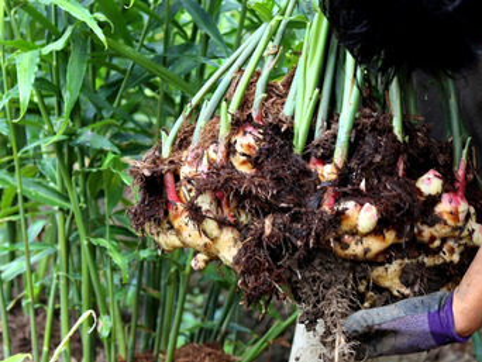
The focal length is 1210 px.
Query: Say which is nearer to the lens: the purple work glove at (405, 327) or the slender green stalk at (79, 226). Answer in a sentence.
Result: It looks like the purple work glove is nearer.
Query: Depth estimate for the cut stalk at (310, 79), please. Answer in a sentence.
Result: I'd estimate 1.36 m.
